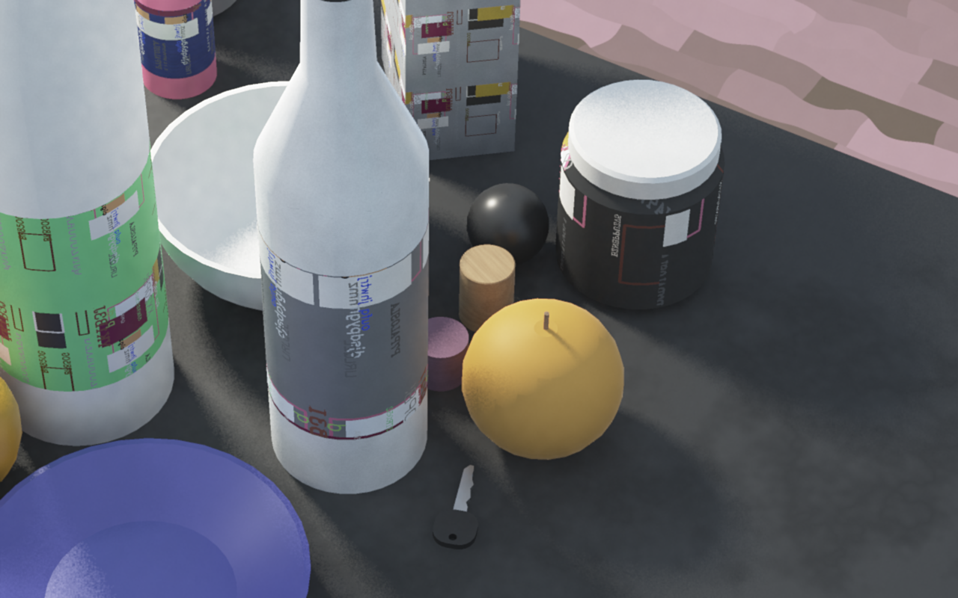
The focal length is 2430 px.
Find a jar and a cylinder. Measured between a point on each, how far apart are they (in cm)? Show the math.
Jar: at (639, 194), depth ≈ 118.3 cm
Cylinder: at (446, 353), depth ≈ 118.9 cm
Offset in the image plane ≈ 12.2 cm
Depth offset = 118.9 - 118.3 = 0.6 cm
Straight-line distance = sqrt(offset in the image plane^2 + depth offset^2) = sqrt(12.2^2 + 0.6^2) = 12.2 cm
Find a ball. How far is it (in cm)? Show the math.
Location: (509, 220)
Edge pixels: (472, 205), (546, 237)
Apparent size = sqrt((546 - 472)^2 + (237 - 205)^2) = 81 px
Actual size ≈ 4.1 cm
Distance from the camera = focal length * actual size / apparent size = 2430 * 4.1 / 81 = 123.0 cm
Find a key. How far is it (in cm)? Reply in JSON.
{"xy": [457, 518], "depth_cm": 114.6}
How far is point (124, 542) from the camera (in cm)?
113.1
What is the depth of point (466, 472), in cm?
116.6
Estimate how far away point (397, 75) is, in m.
1.310
